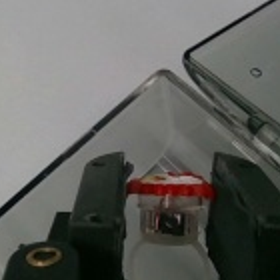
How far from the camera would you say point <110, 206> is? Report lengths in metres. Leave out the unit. 0.079
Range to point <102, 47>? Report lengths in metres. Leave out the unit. 0.175
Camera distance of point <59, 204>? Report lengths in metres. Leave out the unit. 0.150
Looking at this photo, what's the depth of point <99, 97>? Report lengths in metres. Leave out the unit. 0.166
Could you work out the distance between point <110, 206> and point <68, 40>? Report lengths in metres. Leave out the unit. 0.116
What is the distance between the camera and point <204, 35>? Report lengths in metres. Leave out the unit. 0.169
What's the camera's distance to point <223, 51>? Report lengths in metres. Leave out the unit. 0.163
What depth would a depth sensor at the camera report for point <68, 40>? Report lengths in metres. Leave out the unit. 0.180
